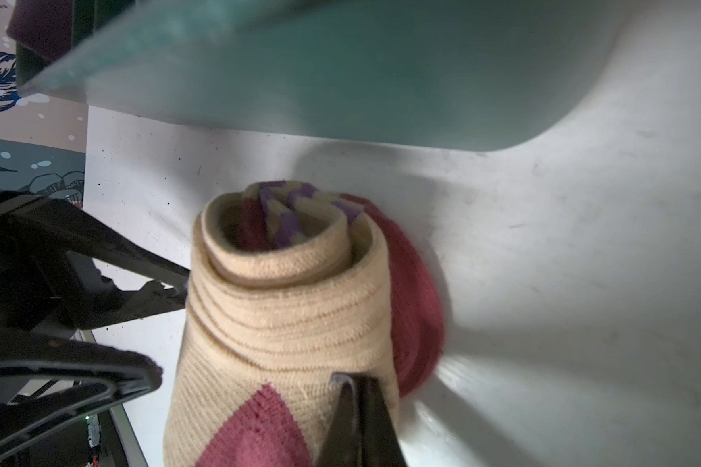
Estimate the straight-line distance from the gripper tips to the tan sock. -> approximately 4.1 cm
